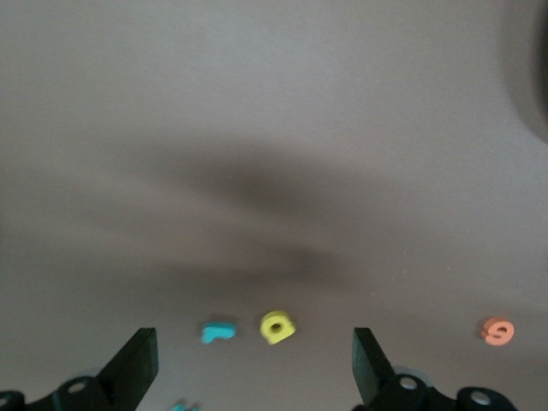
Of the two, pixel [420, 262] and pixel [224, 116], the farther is pixel [420, 262].
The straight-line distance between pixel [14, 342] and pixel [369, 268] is 31 centimeters.
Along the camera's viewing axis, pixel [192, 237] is 26 centimeters out.
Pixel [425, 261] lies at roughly 28 centimeters from the camera.
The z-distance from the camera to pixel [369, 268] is 28 centimeters.
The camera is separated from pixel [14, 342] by 28 centimeters.
